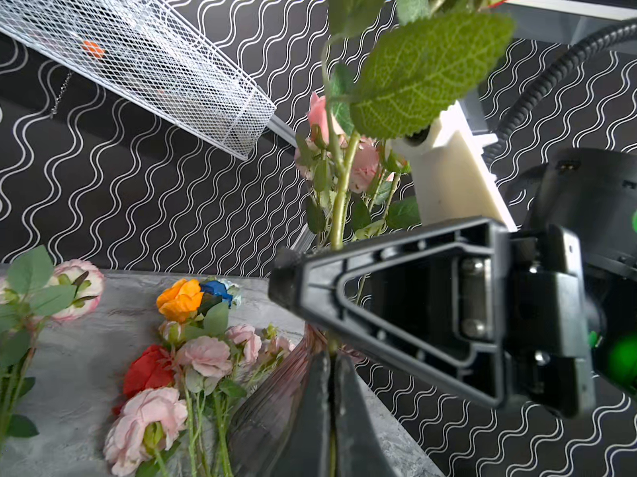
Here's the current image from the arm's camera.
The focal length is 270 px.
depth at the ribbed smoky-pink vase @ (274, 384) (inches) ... 14.3
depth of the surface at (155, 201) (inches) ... 21.8
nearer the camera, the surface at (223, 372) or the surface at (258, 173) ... surface at (223, 372)
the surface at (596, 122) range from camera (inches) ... 20.5
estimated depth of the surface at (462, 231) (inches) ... 4.1
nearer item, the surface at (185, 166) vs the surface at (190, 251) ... surface at (185, 166)
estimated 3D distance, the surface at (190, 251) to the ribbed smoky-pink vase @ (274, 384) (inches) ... 16.6
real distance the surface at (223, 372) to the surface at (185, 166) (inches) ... 15.0
